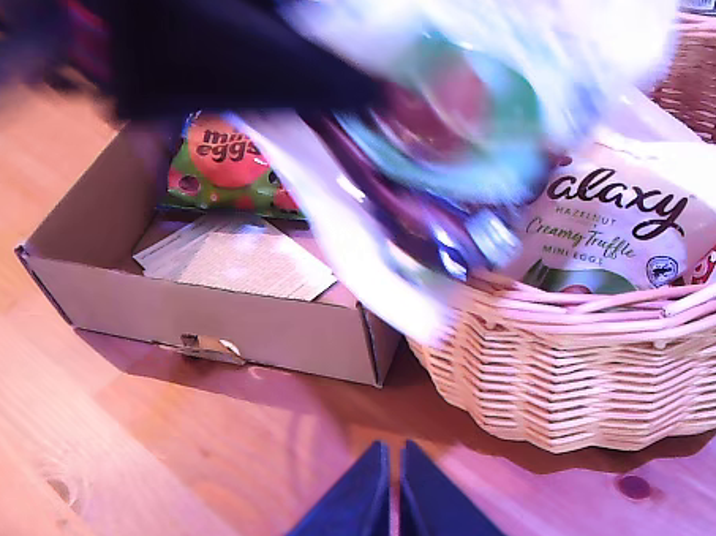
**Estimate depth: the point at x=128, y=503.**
35.0cm

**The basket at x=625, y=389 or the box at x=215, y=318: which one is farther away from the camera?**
the box

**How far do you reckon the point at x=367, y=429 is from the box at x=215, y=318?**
9.6cm

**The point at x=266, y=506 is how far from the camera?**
33.9cm

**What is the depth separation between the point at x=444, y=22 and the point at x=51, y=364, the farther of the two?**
21.9cm

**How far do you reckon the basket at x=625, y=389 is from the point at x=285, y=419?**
17.5cm

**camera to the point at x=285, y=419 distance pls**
37.0cm

